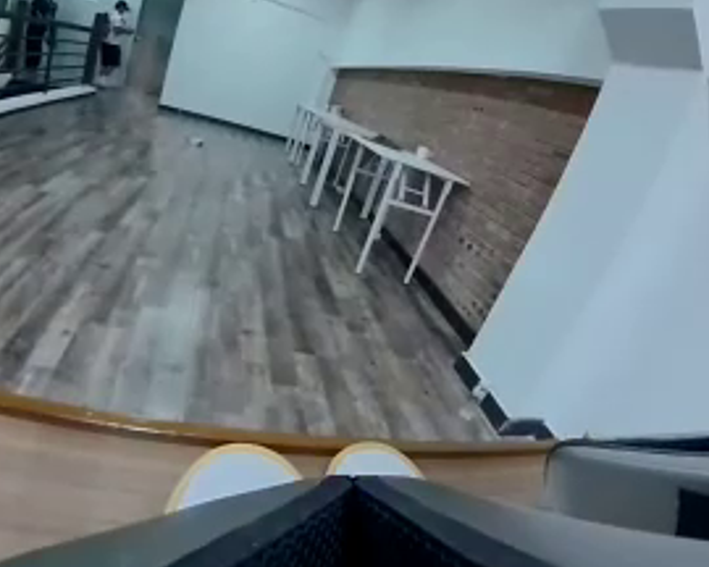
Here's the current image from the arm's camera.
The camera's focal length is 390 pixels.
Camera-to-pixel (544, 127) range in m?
Roughly 1.82 m from the viewpoint.
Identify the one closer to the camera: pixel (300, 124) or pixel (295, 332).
Pixel (295, 332) is closer.
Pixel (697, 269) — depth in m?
1.06 m or so.
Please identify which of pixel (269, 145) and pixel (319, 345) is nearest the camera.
Closer: pixel (319, 345)
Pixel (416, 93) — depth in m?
About 3.17 m.
